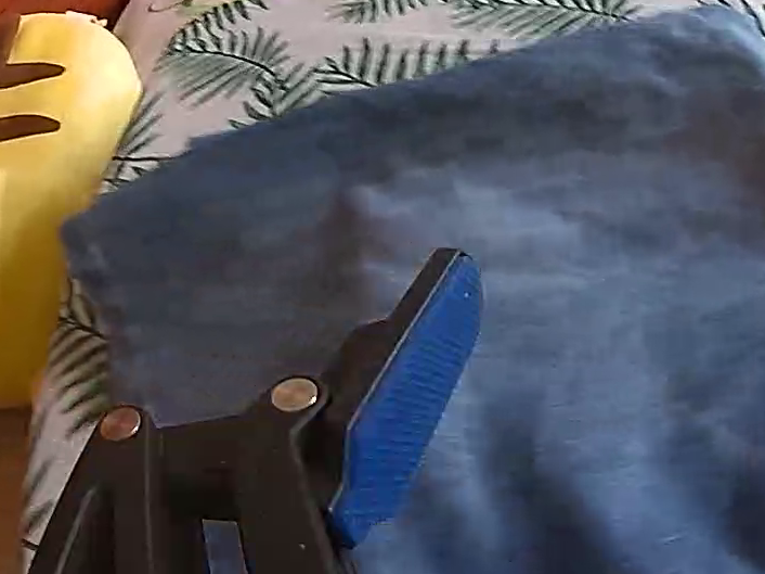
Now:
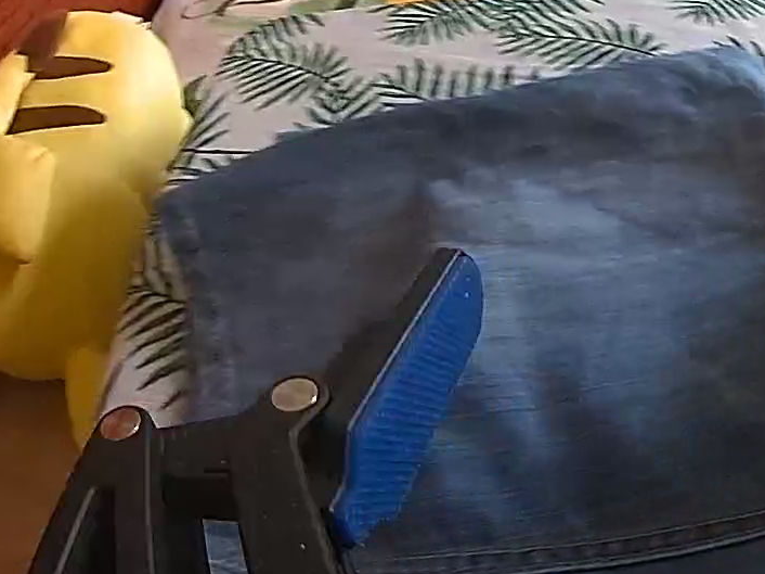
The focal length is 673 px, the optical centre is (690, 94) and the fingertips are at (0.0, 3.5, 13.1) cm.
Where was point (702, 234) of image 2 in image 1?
[687, 237]
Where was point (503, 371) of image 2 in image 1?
[445, 429]
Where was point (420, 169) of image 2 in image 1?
[347, 174]
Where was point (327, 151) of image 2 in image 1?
[247, 156]
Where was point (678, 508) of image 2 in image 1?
out of view
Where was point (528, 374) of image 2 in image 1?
[474, 431]
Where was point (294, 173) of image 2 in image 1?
[208, 185]
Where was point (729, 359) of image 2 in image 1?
[725, 400]
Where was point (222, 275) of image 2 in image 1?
[139, 307]
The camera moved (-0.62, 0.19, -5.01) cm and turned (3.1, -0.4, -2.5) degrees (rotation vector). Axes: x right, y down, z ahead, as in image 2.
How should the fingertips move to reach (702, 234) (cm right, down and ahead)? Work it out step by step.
Match in image 1: (687, 237)
Lens distortion: small
Corrected for the turn = (687, 237) rotated by (-3.1, 0.4, 2.5) degrees = (685, 275)
Shift in y = 275 − 234 = 41 px
Pixels from centre = 275 − 94 = 181 px
Depth = (focal length × move down − pixels from centre × move ahead) / shift = (673 × 0.19 − 181 × (-5.01)) / 41 = (127.87 − (-906.81)) / 41 = 1034.68 / 41 = 25.2 cm
Right of the camera = (x − centre x) × depth / focal length = (702 − 690) × 25.2 / 673 = 0.4 cm
Down from the camera = (y − centre y) × depth / focal length = (234 − 94) × 25.2 / 673 = 5.2 cm
From the fingertips = (right, down, depth) − fingertips = (0.4, 5.2, 25.2) − (0.0, 3.5, 13.1) = (0.4, 1.7, 12.1) cm
Would the fingertips close on that exact spot? no
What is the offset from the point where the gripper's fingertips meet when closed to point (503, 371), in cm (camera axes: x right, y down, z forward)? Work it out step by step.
Match in image 1: (445, 429)
Lens distortion: too large to triangulate
Depth ≈ 18.5 cm
Right of the camera ≈ -5.6 cm
Down from the camera ≈ 8.4 cm
From the fingertips = (right, down, depth) − fingertips = (-5.6, 8.4, 18.5) − (0.0, 3.5, 13.1) = (-5.6, 4.9, 5.4) cm
Would the fingertips close on that exact spot? no
